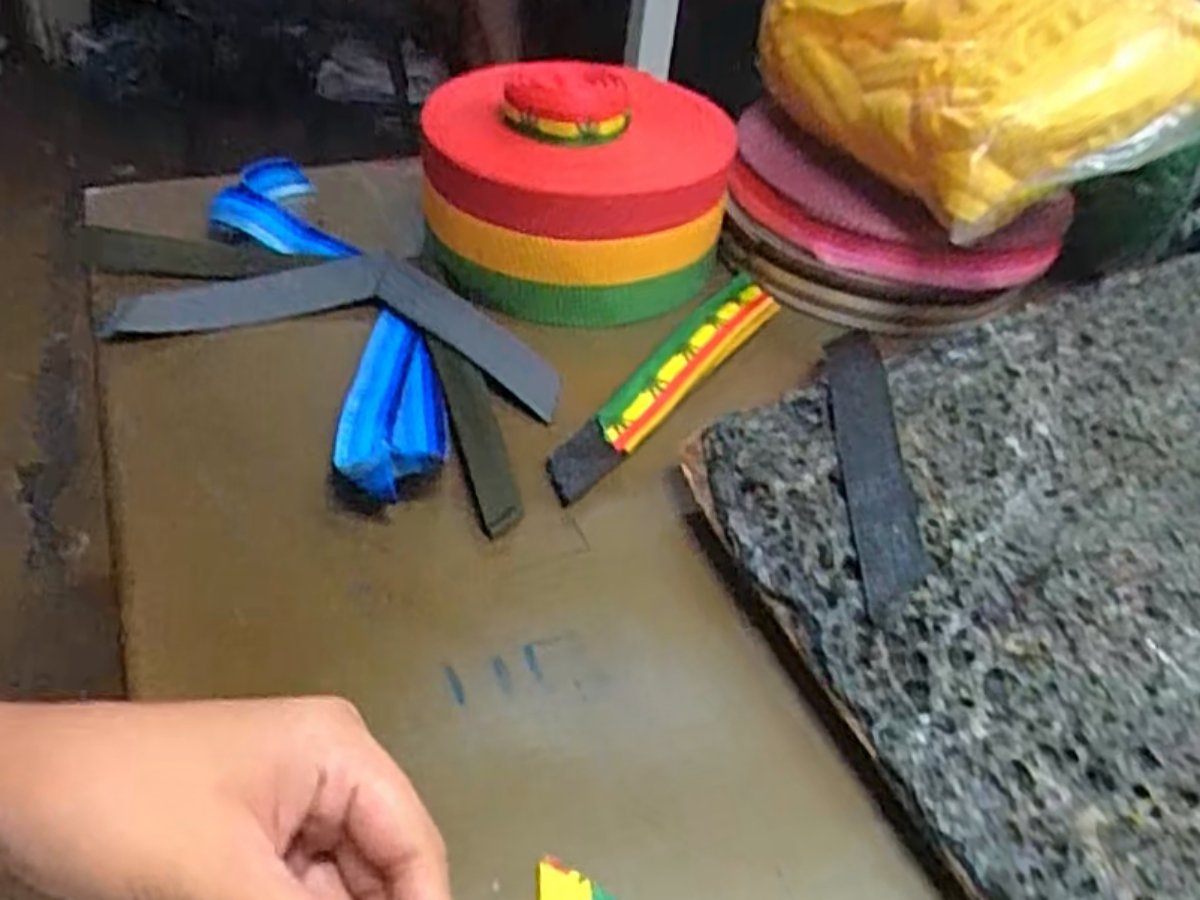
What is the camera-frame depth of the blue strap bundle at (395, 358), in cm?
48.8
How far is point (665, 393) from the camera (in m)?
0.469
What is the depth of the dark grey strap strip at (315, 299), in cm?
48.9
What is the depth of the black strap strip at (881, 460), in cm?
40.4
